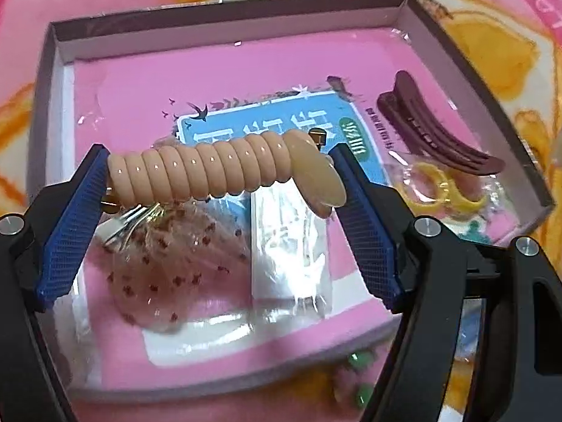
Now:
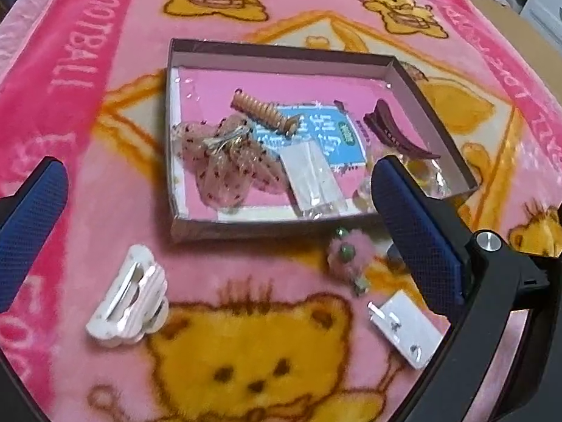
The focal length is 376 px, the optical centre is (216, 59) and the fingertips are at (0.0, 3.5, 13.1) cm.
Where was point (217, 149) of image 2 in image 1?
[122, 241]
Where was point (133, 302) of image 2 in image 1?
out of view
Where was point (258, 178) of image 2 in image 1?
[208, 265]
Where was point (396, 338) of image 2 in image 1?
out of view
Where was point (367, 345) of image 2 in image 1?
out of view
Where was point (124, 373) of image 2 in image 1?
out of view
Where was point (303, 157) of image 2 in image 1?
[281, 213]
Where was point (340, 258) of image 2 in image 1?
[355, 398]
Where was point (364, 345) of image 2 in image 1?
out of view
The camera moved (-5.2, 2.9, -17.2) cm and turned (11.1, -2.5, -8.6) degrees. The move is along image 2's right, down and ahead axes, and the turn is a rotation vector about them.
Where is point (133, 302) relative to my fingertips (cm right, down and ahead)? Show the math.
Match in image 1: out of view, so can't triangulate
Estimated depth ≈ 19.9 cm
Right of the camera ≈ -5.3 cm
Down from the camera ≈ 15.5 cm
Offset = (right, down, depth) − fingertips = (-5.3, 15.5, 19.9) − (0.0, 3.5, 13.1) = (-5.3, 12.0, 6.8) cm
Between the fingers? no
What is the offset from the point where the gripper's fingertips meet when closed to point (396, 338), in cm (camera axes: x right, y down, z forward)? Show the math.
Match in image 1: out of view, so can't triangulate
Estimated depth ≈ 19.6 cm
Right of the camera ≈ 13.3 cm
Down from the camera ≈ 20.6 cm
Offset = (right, down, depth) − fingertips = (13.3, 20.6, 19.6) − (0.0, 3.5, 13.1) = (13.3, 17.1, 6.5) cm
Between the fingers? no
